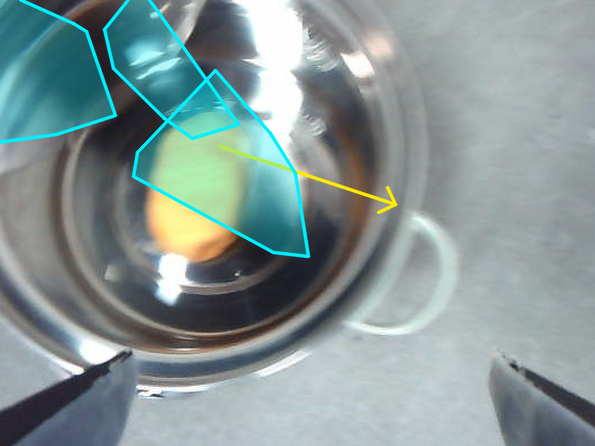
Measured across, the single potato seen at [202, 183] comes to 5.4 cm.
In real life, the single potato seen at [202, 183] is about 8.8 cm long.
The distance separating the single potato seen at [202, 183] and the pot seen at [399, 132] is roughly 11.3 cm.
